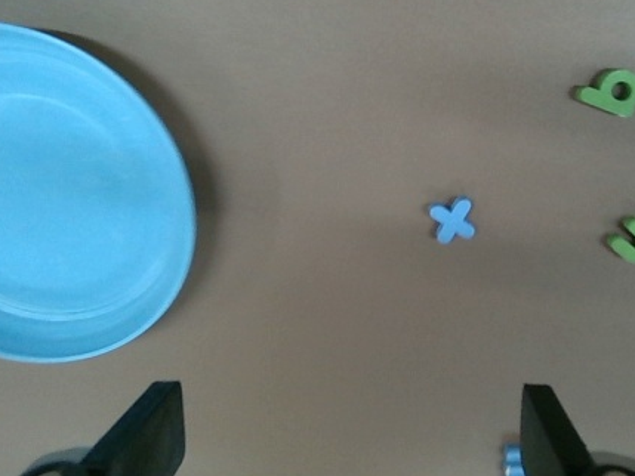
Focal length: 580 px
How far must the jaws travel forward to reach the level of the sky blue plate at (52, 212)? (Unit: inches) 7.0 in
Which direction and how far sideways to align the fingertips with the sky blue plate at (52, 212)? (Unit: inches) Left: 7.4 in
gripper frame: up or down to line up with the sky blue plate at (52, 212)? Up
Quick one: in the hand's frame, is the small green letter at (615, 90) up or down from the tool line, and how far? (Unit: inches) Up: 4.3 in
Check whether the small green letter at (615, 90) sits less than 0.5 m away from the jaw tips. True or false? True
